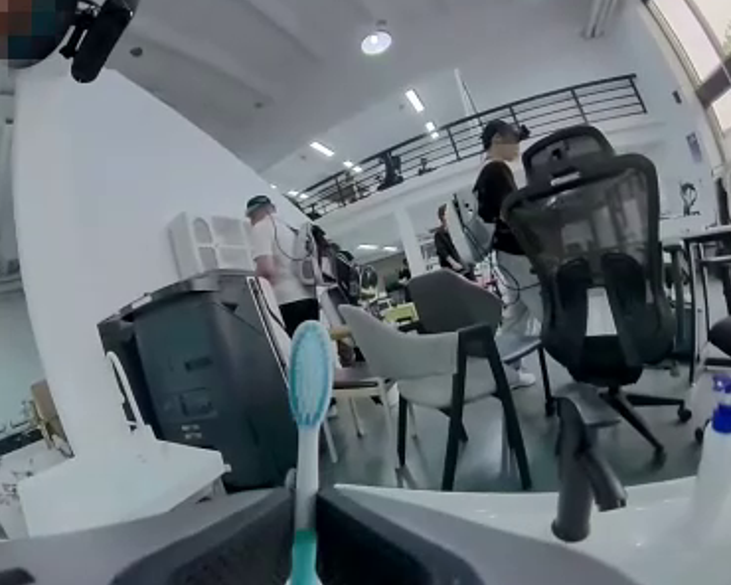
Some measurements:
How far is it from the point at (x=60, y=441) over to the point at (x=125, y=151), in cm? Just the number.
247.3
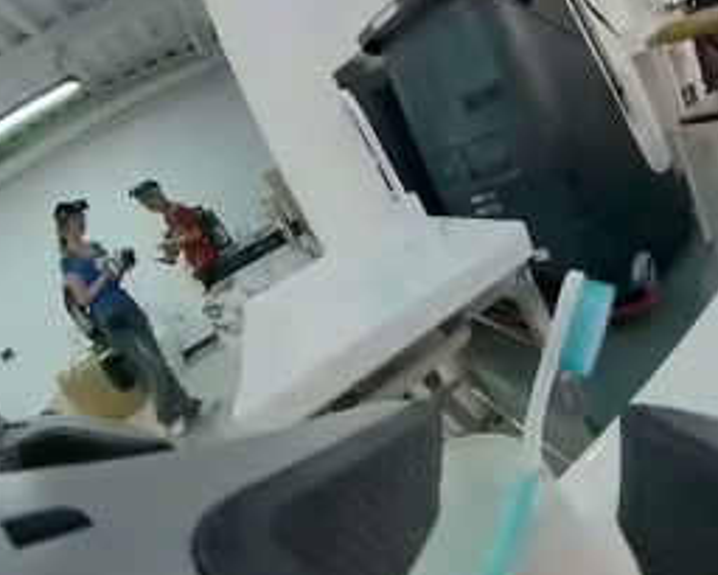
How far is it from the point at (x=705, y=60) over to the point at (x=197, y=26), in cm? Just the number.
423.7
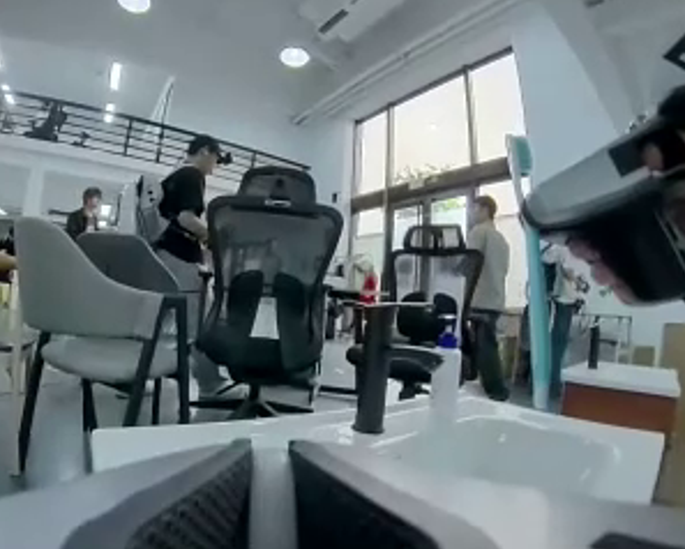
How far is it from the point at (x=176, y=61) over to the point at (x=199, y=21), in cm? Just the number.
82.9
